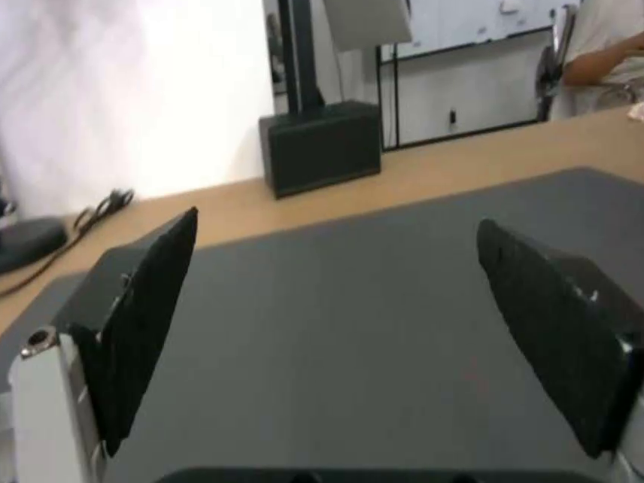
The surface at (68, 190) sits 71.9 cm from the camera.
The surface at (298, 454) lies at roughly 24.1 cm from the camera.
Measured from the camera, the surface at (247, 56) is 71.0 cm away.
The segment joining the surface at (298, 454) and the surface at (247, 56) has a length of 61.4 cm.
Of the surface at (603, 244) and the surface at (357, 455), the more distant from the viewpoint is the surface at (603, 244).
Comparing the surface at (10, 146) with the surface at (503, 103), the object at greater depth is the surface at (503, 103).
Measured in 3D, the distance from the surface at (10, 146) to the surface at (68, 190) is 11.7 cm.
